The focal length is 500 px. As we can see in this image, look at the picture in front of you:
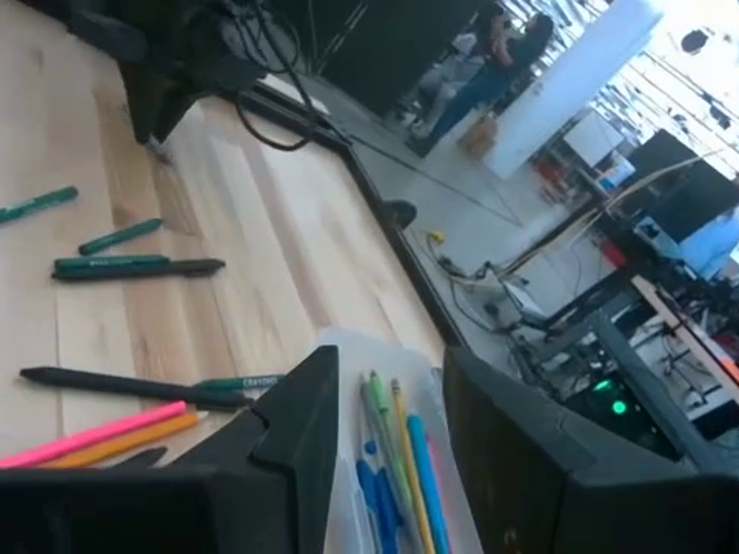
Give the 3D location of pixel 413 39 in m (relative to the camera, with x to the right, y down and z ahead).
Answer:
(0.364, -2.000, 4.222)

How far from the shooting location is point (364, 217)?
722 mm

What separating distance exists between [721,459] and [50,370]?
10.480ft

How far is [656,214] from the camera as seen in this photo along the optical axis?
312.4 cm

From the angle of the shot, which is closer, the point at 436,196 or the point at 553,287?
the point at 553,287

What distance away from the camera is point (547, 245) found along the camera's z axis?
12.059 feet

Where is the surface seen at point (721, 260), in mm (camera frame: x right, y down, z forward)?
(2196, -100, 3213)

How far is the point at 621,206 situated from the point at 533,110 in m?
1.949

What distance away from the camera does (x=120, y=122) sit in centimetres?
46.6

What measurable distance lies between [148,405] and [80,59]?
390mm

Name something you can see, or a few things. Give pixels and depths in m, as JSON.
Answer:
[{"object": "box", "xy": [390, 463], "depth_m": 0.392}]

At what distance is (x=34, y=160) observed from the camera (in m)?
0.360

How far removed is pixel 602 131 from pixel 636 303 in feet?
6.674

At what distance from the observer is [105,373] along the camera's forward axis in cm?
29.0

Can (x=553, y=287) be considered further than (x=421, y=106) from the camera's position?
No

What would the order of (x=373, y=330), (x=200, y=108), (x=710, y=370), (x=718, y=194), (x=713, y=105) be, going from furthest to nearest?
(x=713, y=105)
(x=718, y=194)
(x=710, y=370)
(x=200, y=108)
(x=373, y=330)

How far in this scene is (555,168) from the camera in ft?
15.060

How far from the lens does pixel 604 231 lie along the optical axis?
3.264 meters
